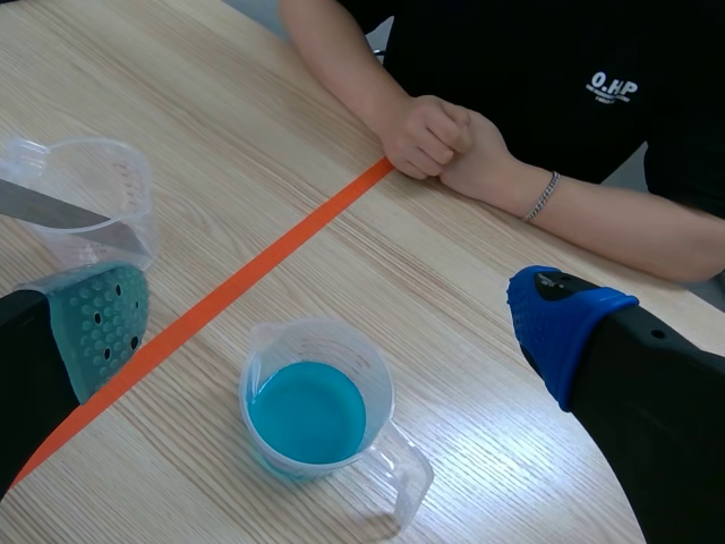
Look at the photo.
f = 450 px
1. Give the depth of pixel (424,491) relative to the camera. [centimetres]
About 31.9 cm from the camera.
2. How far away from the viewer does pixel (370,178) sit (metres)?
It's 0.505 m away.
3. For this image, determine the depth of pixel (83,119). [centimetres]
Estimated at 46.1 cm.
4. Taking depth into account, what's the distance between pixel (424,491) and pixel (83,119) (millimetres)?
Best guess: 488 mm.
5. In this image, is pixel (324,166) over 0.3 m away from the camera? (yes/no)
Yes
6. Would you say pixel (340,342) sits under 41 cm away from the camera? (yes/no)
Yes
